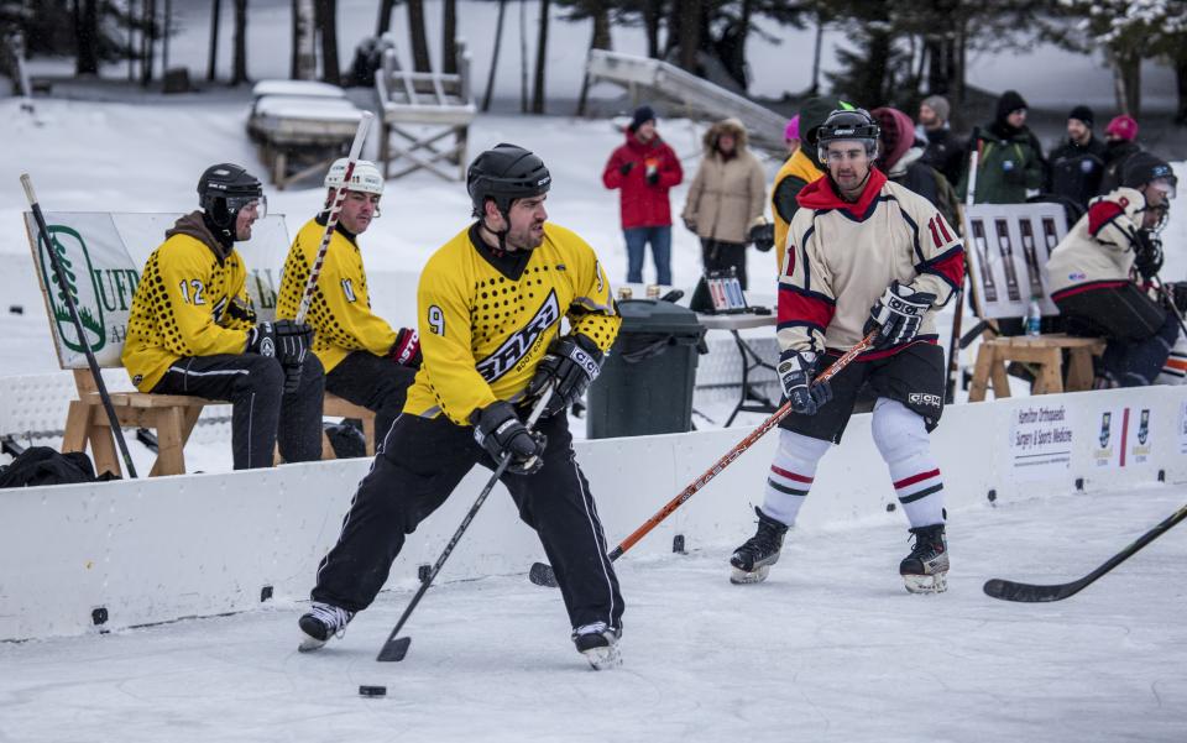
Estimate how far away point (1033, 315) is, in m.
18.141
